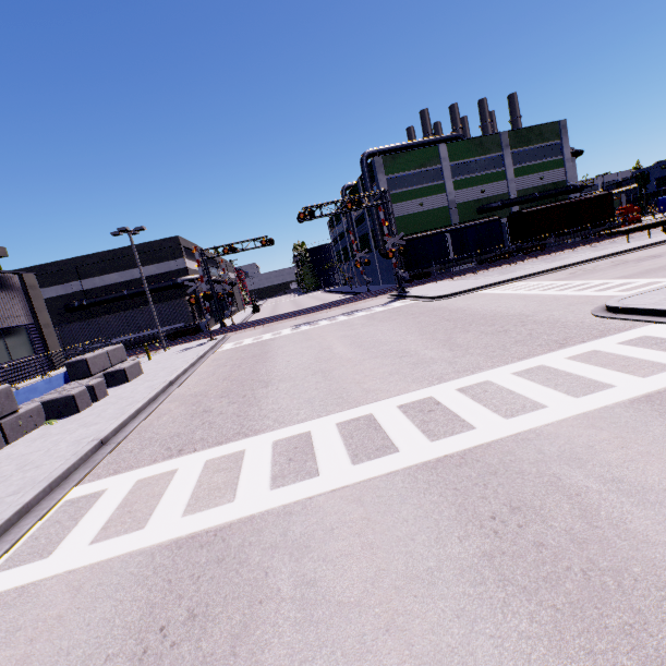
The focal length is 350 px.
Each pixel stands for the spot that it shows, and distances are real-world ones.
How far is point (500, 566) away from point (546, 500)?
114cm

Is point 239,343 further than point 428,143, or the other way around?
point 428,143

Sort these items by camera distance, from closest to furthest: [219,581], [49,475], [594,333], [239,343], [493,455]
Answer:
[219,581] < [493,455] < [49,475] < [594,333] < [239,343]

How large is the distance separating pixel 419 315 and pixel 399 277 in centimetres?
1325

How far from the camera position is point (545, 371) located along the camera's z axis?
7.79m

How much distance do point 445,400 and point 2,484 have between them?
33.0 feet

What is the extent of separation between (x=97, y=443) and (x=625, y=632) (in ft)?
35.3

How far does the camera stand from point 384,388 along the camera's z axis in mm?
9071

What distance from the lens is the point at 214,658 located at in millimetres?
3220

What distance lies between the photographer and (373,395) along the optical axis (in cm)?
879

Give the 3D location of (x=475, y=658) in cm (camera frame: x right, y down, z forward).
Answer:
(111, 253, 275)

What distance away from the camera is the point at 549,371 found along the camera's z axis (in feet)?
25.4

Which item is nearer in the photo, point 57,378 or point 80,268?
point 57,378

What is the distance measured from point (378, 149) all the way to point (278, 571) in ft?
146

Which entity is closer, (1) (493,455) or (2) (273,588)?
(2) (273,588)

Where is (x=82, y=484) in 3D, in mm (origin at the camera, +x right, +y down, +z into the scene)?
(-5408, 3263, 7576)

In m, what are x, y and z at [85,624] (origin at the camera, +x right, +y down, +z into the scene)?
(-2.76, 3.24, 3.94)

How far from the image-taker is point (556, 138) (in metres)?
42.9

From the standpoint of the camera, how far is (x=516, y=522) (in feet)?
12.9

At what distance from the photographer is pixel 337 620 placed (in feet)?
10.8

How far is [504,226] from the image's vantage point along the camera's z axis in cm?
4357

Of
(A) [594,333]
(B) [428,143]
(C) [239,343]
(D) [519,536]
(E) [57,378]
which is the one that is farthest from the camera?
(B) [428,143]

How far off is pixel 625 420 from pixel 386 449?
3658 millimetres
